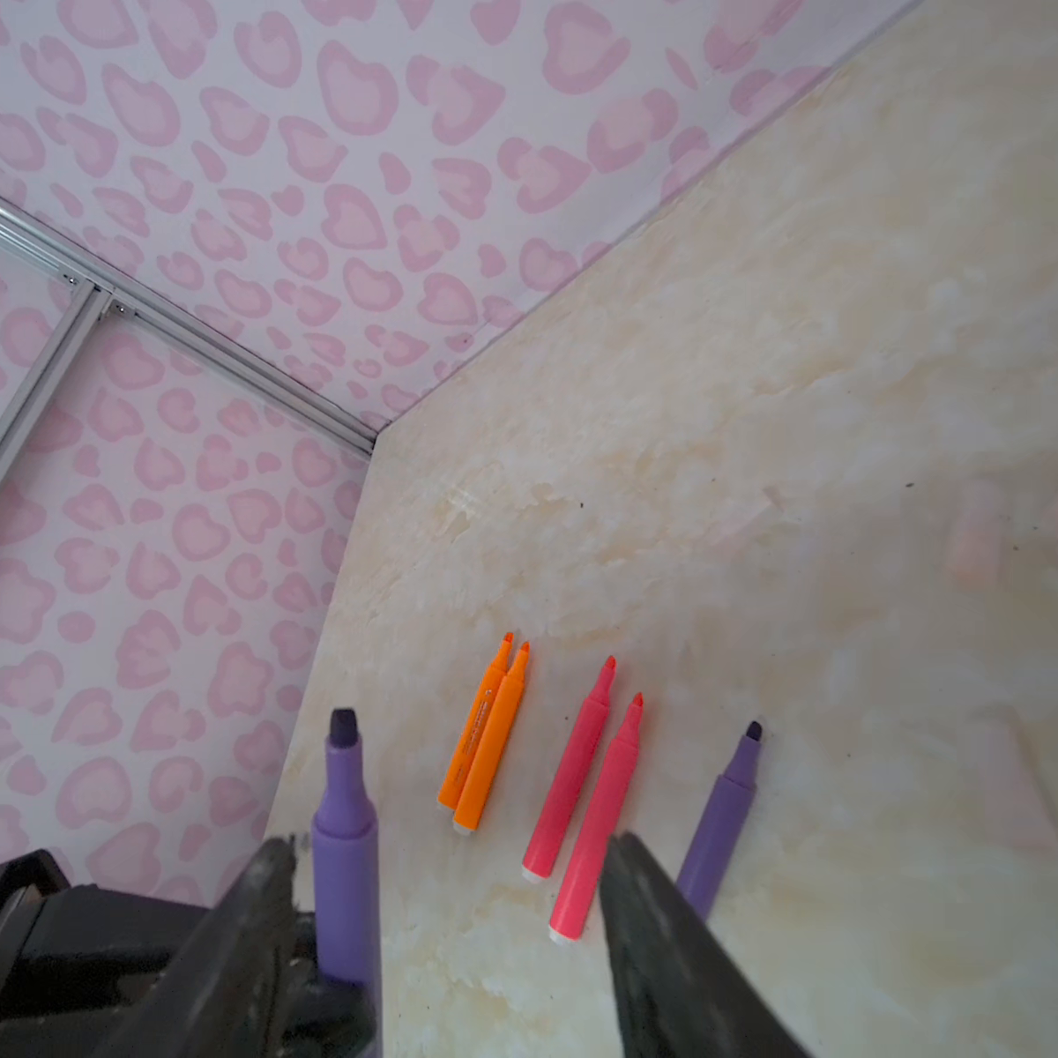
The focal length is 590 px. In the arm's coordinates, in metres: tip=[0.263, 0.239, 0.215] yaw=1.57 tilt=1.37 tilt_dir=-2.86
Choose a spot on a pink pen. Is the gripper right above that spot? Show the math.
Pink pen: at (592, 714)
Spot straight below the gripper: (970, 994)
Offset right in the picture ≈ -0.114 m
Offset up in the picture ≈ 0.132 m
Picture right, in the arm's axes = (cos(yaw), sin(yaw)) = (cos(1.57), sin(1.57)) = (0.001, 1.000)
Picture up, in the arm's axes = (-sin(yaw), cos(yaw)) = (-1.000, 0.001)
Move = offset right × picture right + offset up × picture up = -0.114 × (0.001, 1.000) + 0.132 × (-1.000, 0.001) = (-0.132, -0.114) m
Target = tip + move = (0.263, 0.239) + (-0.132, -0.114) = (0.131, 0.125) m
Length of the move = √((-0.132)² + (-0.114)²) = 0.174 m
Lined up (within 0.02 m)? 0.174 ≥ 0.02, so no
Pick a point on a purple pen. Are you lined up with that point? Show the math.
Purple pen: at (346, 821)
Spot straight below the gripper: (970, 994)
Offset right in the picture ≈ -0.033 m
Offset up in the picture ≈ 0.016 m
Picture right, in the arm's axes = (cos(yaw), sin(yaw)) = (cos(1.57), sin(1.57)) = (0.001, 1.000)
Picture up, in the arm's axes = (-sin(yaw), cos(yaw)) = (-1.000, 0.001)
Move = offset right × picture right + offset up × picture up = -0.033 × (0.001, 1.000) + 0.016 × (-1.000, 0.001) = (-0.016, -0.033) m
Target = tip + move = (0.263, 0.239) + (-0.016, -0.033) = (0.247, 0.206) m
Length of the move = √((-0.016)² + (-0.033)²) = 0.037 m
Lined up (within 0.02 m)? 0.037 ≥ 0.02, so no
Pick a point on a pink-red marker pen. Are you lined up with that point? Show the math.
Pink-red marker pen: at (575, 897)
Spot straight below the gripper: (970, 994)
Offset right in the picture ≈ -0.145 m
Offset up in the picture ≈ 0.052 m
Picture right, in the arm's axes = (cos(yaw), sin(yaw)) = (cos(1.57), sin(1.57)) = (0.001, 1.000)
Picture up, in the arm's axes = (-sin(yaw), cos(yaw)) = (-1.000, 0.001)
Move = offset right × picture right + offset up × picture up = -0.145 × (0.001, 1.000) + 0.052 × (-1.000, 0.001) = (-0.052, -0.145) m
Target = tip + move = (0.263, 0.239) + (-0.052, -0.145) = (0.211, 0.094) m
Length of the move = √((-0.052)² + (-0.145)²) = 0.154 m
Lined up (within 0.02 m)? 0.154 ≥ 0.02, so no
